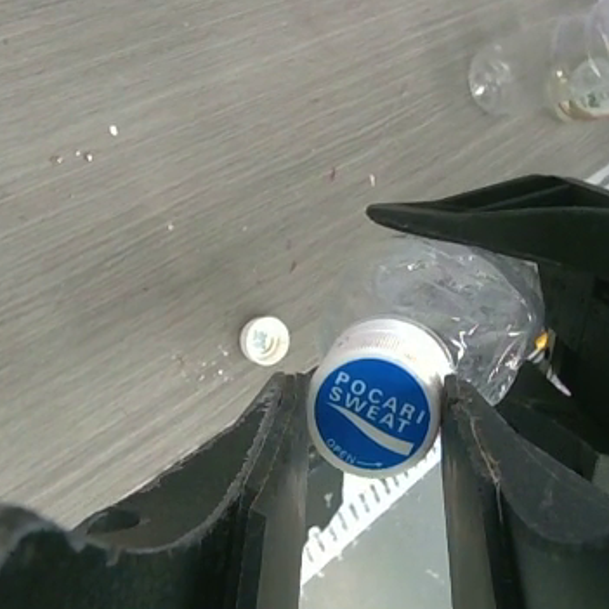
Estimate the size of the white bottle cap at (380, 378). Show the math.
Real span ≈ 3.3 cm
Opposite edges: (360, 473), (393, 319)
Span in pixels = sqrt((393 - 360)^2 + (473 - 319)^2) = 157 px
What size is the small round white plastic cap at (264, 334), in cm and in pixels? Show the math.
Real span ≈ 3.1 cm
Opposite edges: (264, 316), (264, 365)
Span in pixels = 365 - 316 = 49 px
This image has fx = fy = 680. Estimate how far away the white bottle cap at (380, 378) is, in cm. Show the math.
Distance = focal length * real span / span in pixels = 680 * 3.3 / 157 = 14.3 cm
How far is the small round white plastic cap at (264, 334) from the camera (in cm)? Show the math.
Distance = focal length * real span / span in pixels = 680 * 3.1 / 49 = 43.0 cm
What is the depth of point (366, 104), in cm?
49.7
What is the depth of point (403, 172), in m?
0.521
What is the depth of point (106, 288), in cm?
38.2
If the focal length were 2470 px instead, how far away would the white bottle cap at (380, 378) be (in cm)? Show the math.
Distance = focal length * real span / span in pixels = 2470 * 3.3 / 157 = 51.9 cm
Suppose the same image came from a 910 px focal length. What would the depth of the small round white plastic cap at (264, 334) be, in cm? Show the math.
Distance = focal length * real span / span in pixels = 910 * 3.1 / 49 = 57.6 cm
